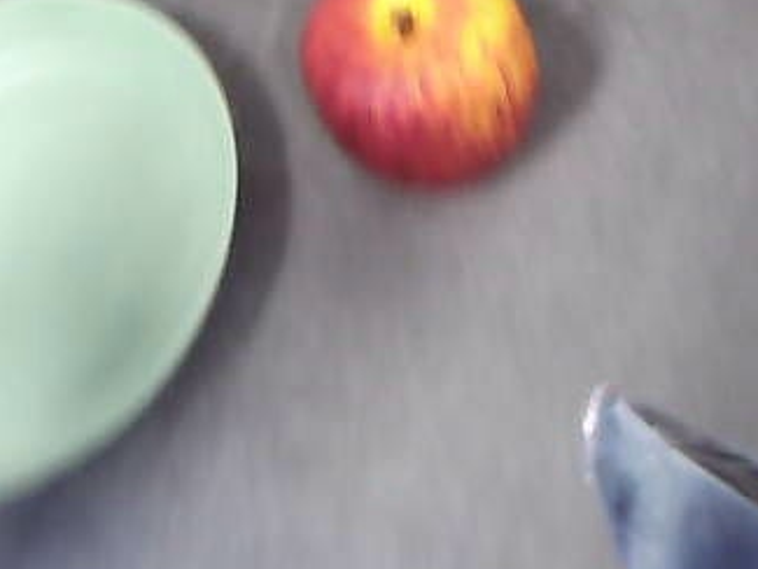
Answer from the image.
<question>If the gripper were moved 9 cm forward, would its fingertips pass beyond the apple seen at (x=416, y=52)? Answer yes or no.</question>
<answer>No</answer>
<question>Seen in this image, does the apple seen at (x=416, y=52) lie right or left of the gripper?</question>
<answer>Right</answer>
<question>Would the plate seen at (x=1, y=239) be to the right of the fingers in this picture? Answer yes or no.</question>
<answer>No</answer>
<question>Up or down: where is the apple seen at (x=416, y=52) in the image relative to the plate seen at (x=1, y=239)?</question>
<answer>Up</answer>
<question>If the gripper moves 40 cm forward, will its fingertips overshoot the plate seen at (x=1, y=239)? Answer yes or no.</question>
<answer>Yes</answer>
